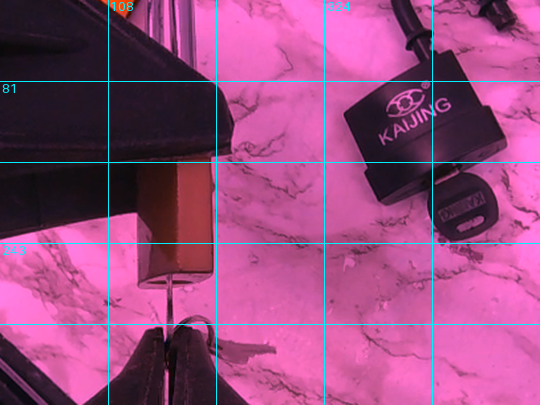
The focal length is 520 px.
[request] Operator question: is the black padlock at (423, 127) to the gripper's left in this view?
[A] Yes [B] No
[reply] [B] No
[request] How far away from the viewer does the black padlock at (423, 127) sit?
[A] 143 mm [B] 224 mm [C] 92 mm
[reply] [B] 224 mm
